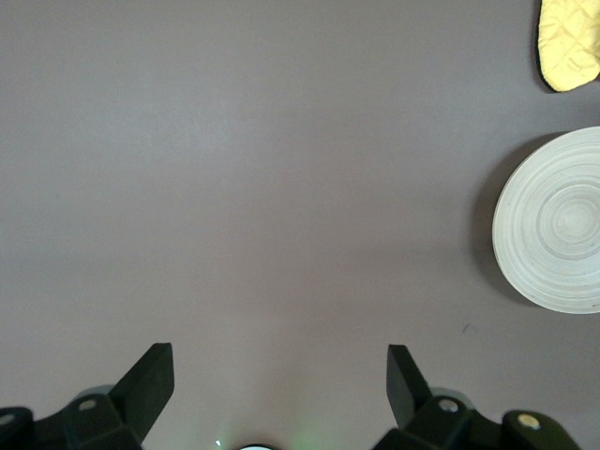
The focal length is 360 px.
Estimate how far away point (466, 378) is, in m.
0.67
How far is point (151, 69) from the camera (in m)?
0.58
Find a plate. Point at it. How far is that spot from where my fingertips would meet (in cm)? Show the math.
Where the fingertips would meet: at (280, 366), depth ≈ 16.4 cm
Plate: at (547, 216), depth ≈ 58.5 cm
Ahead = object depth − fingertip depth = 58.5 − 16.4 = 42.1 cm
Right of the fingertips ≈ 40.7 cm
Down from the fingertips ≈ -8.4 cm
Total distance = √(ahead² + right² + down²) = √(42.1² + 40.7² + (-8.4)²) = 59.2 cm
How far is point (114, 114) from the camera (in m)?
0.59
